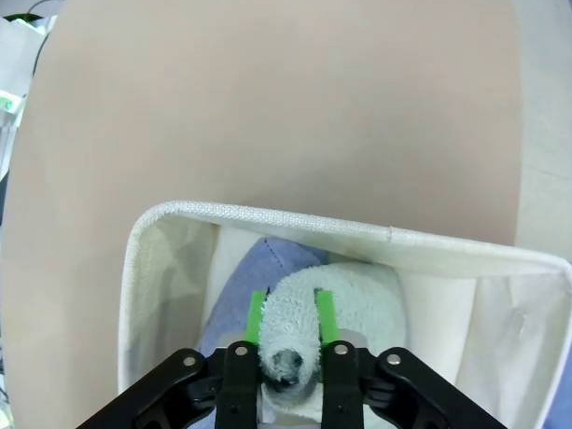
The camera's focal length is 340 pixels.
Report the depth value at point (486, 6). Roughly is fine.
298 millimetres.
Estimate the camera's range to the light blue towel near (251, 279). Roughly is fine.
259 millimetres.
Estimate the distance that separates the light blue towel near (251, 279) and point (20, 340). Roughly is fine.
348 millimetres.
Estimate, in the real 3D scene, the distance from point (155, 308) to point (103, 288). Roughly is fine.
159 millimetres.
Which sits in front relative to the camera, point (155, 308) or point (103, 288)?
Point (155, 308).
